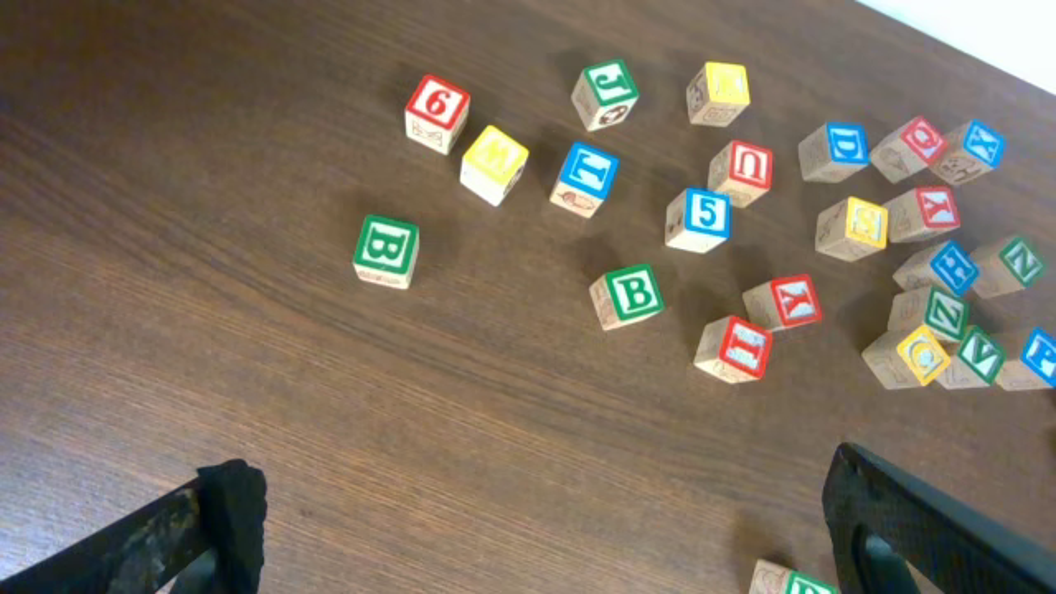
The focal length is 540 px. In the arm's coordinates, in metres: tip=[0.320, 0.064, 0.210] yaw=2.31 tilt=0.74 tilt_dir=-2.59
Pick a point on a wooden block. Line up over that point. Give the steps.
Wooden block: at (852, 221)
Where the gripper would land: (460, 458)
Offset right in the picture ≈ 0.253 m
Offset up in the picture ≈ 0.154 m
Picture right, in the arm's axes = (cos(yaw), sin(yaw)) = (cos(2.31), sin(2.31)) = (-0.674, 0.739)
Picture up, in the arm's axes = (-sin(yaw), cos(yaw)) = (-0.739, -0.674)
Move = offset right · picture right + offset up · picture up = 0.253 · (-0.674, 0.739) + 0.154 · (-0.739, -0.674) = (-0.284, 0.083) m
Goal = tip + move = (0.320, 0.064) + (-0.284, 0.083) = (0.036, 0.147) m
Distance to move = √((-0.284)² + 0.083²) = 0.296 m
Lined up before moving (within 0.02 m)? 0.296 ≥ 0.02, so no
